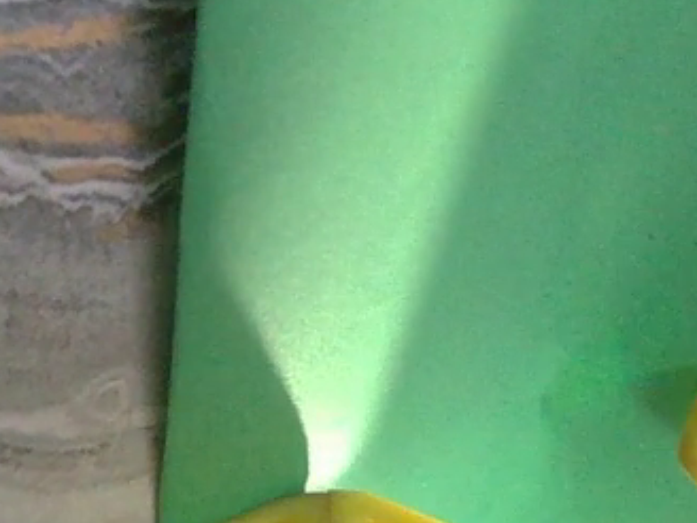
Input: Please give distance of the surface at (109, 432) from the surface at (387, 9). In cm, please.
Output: ~4.1 centimeters
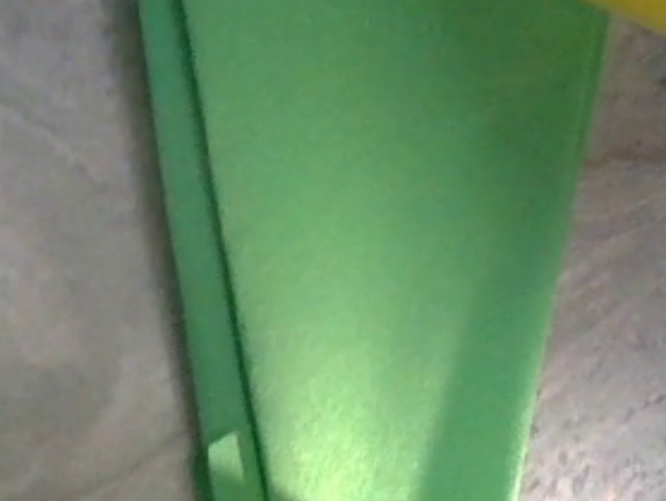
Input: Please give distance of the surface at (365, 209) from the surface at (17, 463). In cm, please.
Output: ~3.4 centimeters
